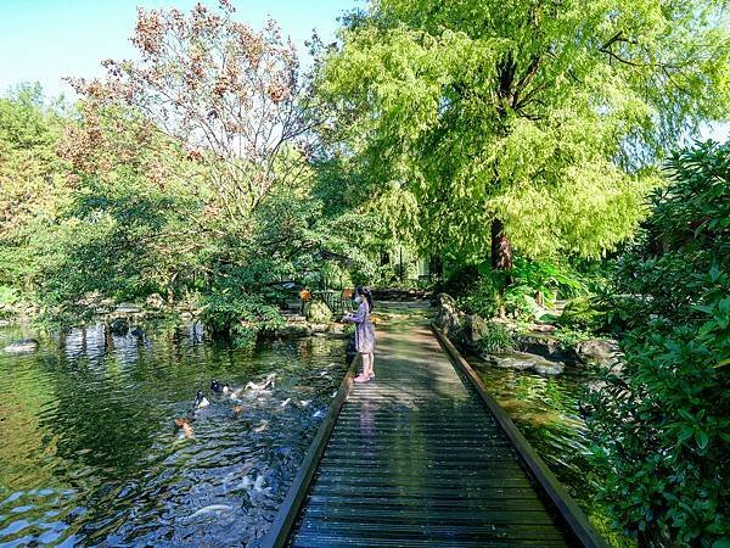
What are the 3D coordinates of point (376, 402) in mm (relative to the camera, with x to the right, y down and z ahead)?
(206, 2293, 8789)

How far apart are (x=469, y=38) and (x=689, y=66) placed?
670 cm

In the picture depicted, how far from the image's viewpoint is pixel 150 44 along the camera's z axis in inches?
723

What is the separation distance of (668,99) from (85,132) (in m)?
20.6

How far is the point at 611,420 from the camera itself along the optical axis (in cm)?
335

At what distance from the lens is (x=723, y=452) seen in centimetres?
228

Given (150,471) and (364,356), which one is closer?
(150,471)

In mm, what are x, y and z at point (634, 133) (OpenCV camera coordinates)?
(8605, -4487, 15711)

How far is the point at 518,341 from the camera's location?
14484mm

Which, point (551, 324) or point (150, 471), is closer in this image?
point (150, 471)

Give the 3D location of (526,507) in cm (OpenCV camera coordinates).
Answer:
(164, 238, 502)

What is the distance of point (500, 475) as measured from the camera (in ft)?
18.9

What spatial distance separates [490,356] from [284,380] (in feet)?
18.8

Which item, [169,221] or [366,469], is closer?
[366,469]

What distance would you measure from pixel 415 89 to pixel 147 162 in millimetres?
10992

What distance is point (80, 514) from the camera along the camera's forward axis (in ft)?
21.4

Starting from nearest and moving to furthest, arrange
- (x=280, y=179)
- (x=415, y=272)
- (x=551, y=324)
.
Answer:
1. (x=551, y=324)
2. (x=280, y=179)
3. (x=415, y=272)

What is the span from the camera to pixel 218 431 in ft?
30.7

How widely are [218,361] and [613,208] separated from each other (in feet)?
41.1

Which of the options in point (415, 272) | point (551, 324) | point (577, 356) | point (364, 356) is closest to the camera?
point (364, 356)

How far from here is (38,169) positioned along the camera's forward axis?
3606cm

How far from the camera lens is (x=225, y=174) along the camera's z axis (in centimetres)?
2108

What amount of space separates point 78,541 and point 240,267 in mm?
9534
